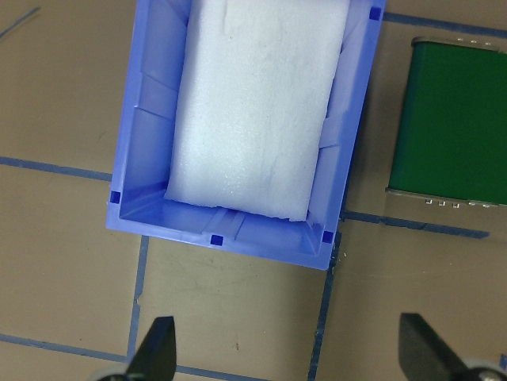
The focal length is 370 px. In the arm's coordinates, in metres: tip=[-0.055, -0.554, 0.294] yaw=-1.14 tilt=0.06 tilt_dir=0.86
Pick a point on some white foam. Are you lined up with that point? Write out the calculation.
White foam: at (261, 57)
Spot straight below the gripper: (275, 243)
Error right in the picture ≈ -0.009 m
Error up in the picture ≈ 0.191 m
Picture right, in the arm's axes = (cos(yaw), sin(yaw)) = (cos(-1.14), sin(-1.14)) = (0.418, -0.909)
Picture up, in the arm's axes = (-sin(yaw), cos(yaw)) = (0.909, 0.418)
Move = error right * picture right + error up * picture up = -0.009 * (0.418, -0.909) + 0.191 * (0.909, 0.418) = (0.170, 0.088) m
Target = tip + move = (-0.055, -0.554) + (0.170, 0.088) = (0.115, -0.466) m
Distance to move = sqrt(0.170^2 + 0.088^2) = 0.191 m
Lined up (within 0.02 m)? 0.191 >= 0.02, so no
